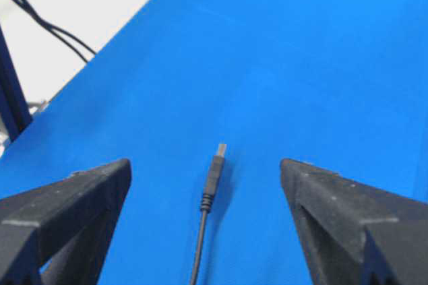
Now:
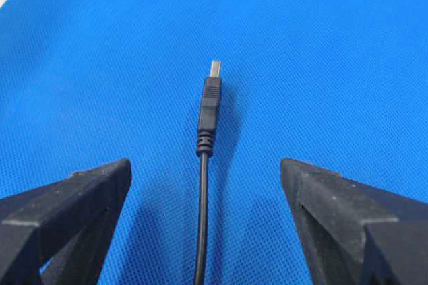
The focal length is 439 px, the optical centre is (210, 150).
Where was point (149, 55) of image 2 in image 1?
[171, 133]
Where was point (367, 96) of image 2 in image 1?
hidden
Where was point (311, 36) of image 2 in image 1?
[293, 137]
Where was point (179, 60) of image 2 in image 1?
[192, 141]
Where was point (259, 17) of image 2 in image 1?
[257, 116]
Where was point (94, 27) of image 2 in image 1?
[133, 104]
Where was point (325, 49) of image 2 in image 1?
[302, 149]
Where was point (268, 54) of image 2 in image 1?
[258, 147]
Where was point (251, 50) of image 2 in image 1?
[246, 141]
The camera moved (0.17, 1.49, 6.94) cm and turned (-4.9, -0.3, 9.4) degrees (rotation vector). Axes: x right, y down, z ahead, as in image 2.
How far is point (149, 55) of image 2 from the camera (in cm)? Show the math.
Same point in image 1: (171, 133)
Lens distortion: small
With the camera's turn undone = (171, 133) rotated by (4.9, 0.3, -9.4) degrees = (168, 102)
Shift in y = 102 − 55 = 47 px
Pixels from centre = 102 − 150 = -48 px
Depth = (focal length × move down − pixels from centre × move ahead) / shift = (439 × 1.49 − (-48) × 6.94) / 47 = (654.11 − (-333.12)) / 47 = 987.23 / 47 = 21.0 cm
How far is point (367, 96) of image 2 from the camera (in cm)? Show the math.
Same point in image 1: hidden, so can't triangulate
Depth ≈ 20.0 cm
